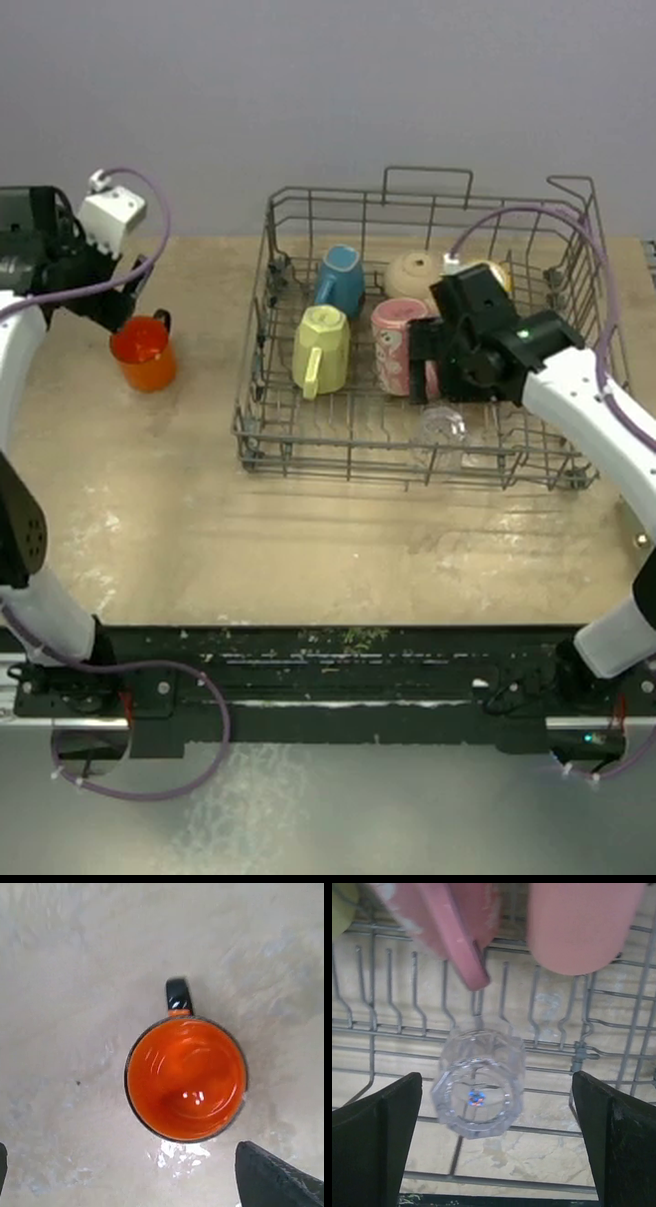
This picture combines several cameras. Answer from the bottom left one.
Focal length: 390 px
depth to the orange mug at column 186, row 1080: 342 mm.
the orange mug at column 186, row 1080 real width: 87 mm.
